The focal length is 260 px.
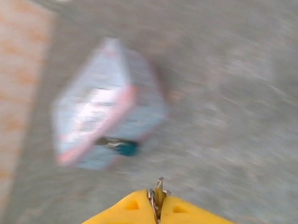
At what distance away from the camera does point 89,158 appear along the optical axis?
387 millimetres

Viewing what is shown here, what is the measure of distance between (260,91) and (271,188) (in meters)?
0.10

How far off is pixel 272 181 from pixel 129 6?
42.4cm

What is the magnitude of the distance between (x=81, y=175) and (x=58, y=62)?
0.35 metres

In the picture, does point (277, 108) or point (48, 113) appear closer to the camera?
point (277, 108)

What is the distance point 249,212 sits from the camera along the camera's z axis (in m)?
0.26

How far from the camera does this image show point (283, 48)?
0.893ft

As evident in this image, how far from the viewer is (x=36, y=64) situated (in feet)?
2.70

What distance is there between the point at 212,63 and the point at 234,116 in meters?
0.08

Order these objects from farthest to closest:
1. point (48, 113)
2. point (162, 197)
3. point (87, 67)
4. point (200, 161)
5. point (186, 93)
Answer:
1. point (48, 113)
2. point (87, 67)
3. point (186, 93)
4. point (200, 161)
5. point (162, 197)

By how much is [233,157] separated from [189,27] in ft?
0.67

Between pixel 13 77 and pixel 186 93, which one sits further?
pixel 13 77

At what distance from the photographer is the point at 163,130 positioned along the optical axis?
14.48 inches

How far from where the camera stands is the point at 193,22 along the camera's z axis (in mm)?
381

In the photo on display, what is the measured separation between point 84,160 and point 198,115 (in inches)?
7.16

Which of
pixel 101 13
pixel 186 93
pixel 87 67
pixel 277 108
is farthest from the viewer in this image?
pixel 101 13

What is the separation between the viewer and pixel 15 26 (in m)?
0.79

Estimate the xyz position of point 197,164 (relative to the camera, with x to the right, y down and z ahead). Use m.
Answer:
(0.059, 0.063, 0.312)

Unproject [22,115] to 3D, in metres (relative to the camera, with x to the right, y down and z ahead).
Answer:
(-0.377, 0.012, 0.788)

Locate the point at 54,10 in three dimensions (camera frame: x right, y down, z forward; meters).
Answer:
(-0.310, -0.330, 0.857)

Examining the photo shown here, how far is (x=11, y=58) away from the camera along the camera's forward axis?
77.6 centimetres

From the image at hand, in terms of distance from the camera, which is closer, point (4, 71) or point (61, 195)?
point (61, 195)

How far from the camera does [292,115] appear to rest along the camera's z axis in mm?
248
